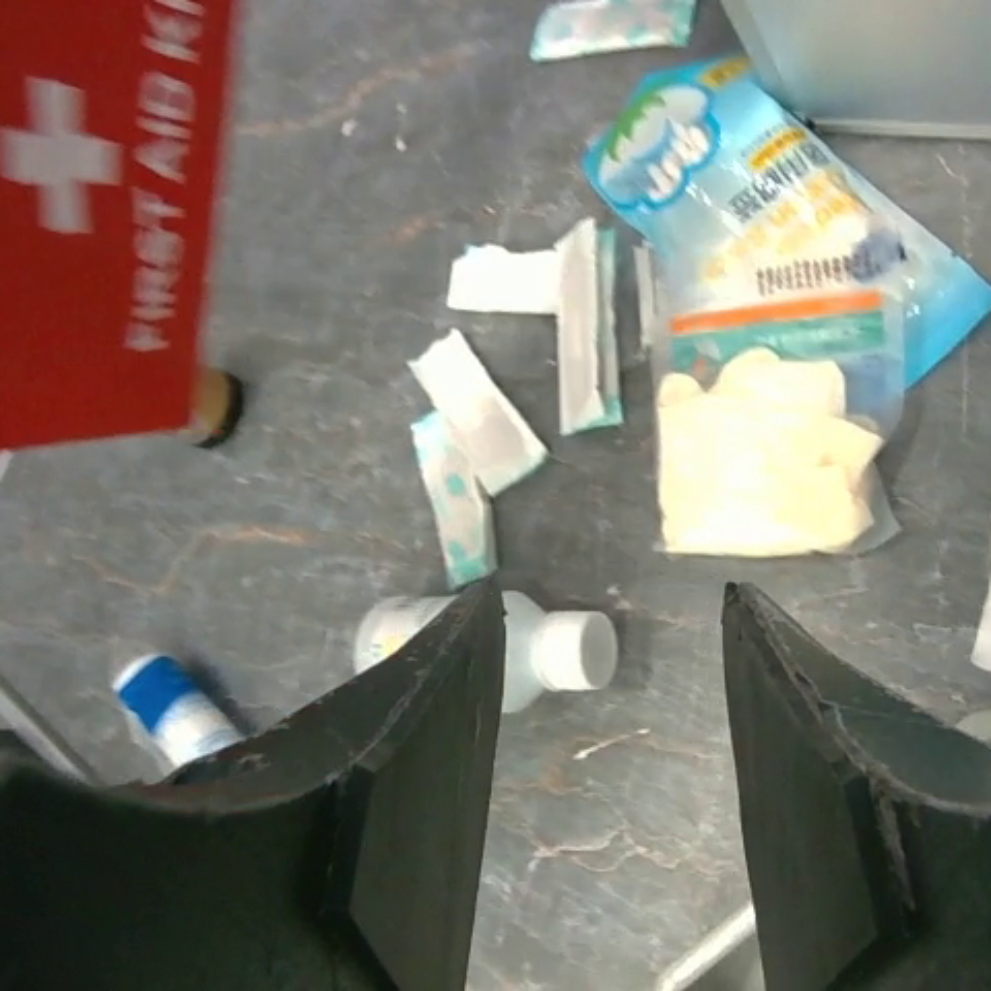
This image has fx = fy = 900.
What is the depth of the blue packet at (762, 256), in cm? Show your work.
Actual span ≈ 7.2 cm
Endpoints: (714, 309), (845, 166)
Apparent span = √((845 − 714)² + (309 − 166)²) = 194 px
Distance from the camera = focal length × actual span ÷ apparent span = 900 × 7.2 ÷ 194 = 33.4 cm
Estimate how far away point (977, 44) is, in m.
0.28
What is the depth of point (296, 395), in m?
0.47
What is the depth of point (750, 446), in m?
0.33
